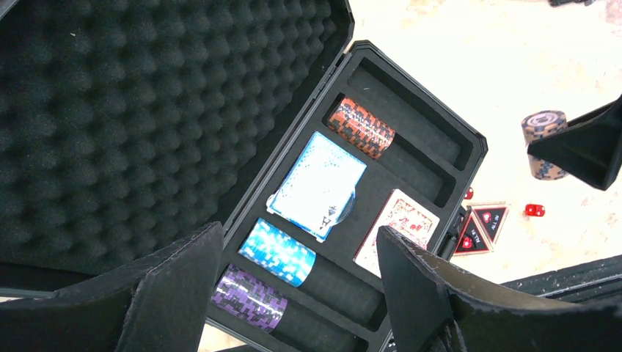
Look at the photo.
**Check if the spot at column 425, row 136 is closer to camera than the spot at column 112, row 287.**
Nope

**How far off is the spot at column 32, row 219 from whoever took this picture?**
189 millimetres

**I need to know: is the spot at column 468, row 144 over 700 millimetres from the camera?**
Nope

